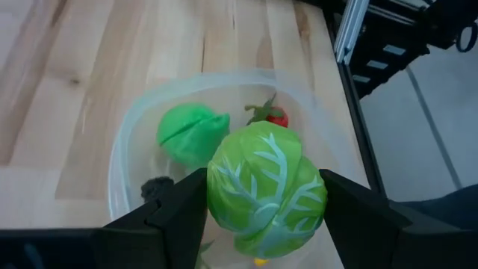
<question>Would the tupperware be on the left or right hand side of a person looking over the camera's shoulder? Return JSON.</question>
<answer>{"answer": "left"}</answer>
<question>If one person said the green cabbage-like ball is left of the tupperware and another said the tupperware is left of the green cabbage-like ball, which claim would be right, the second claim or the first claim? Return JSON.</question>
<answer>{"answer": "the second claim"}</answer>
